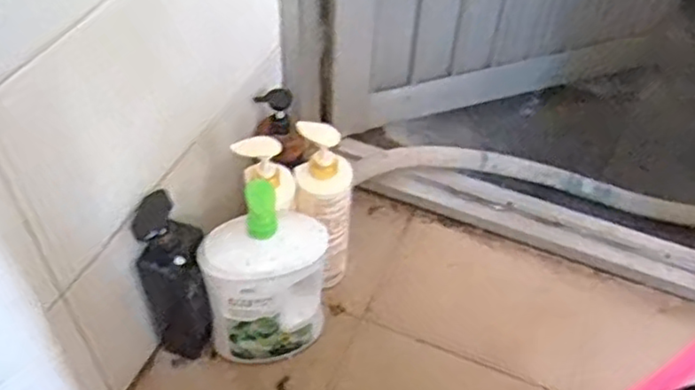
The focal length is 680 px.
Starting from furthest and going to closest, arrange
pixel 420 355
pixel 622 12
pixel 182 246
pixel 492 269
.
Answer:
pixel 622 12, pixel 492 269, pixel 420 355, pixel 182 246

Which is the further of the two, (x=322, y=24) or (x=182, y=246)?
(x=322, y=24)

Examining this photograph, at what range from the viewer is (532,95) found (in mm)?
1363

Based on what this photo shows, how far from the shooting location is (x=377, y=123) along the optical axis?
46.82 inches

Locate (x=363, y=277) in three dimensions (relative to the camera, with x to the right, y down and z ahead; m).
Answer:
(0.025, 0.128, 1.052)

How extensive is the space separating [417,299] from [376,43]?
0.409 meters

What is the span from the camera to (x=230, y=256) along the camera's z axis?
775 millimetres

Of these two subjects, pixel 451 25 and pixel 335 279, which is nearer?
pixel 335 279

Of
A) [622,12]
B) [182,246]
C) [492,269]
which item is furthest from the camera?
[622,12]

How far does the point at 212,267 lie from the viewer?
78.4 cm

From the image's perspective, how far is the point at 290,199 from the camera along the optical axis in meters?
0.863

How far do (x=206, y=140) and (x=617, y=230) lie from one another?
644 millimetres

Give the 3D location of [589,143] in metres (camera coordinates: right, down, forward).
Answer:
(0.501, -0.107, 1.406)

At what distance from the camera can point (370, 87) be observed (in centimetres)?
114.3

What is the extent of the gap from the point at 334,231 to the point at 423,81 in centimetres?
40.0

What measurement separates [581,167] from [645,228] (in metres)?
0.338

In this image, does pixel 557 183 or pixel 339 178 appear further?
pixel 557 183

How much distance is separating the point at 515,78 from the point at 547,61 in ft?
0.231

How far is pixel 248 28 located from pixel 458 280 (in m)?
0.495

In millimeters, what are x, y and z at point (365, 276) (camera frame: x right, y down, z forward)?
(28, 125, 1052)

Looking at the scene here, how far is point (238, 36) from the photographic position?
0.887 metres

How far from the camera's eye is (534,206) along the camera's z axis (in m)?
1.096

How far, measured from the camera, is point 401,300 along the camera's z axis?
1.037 metres
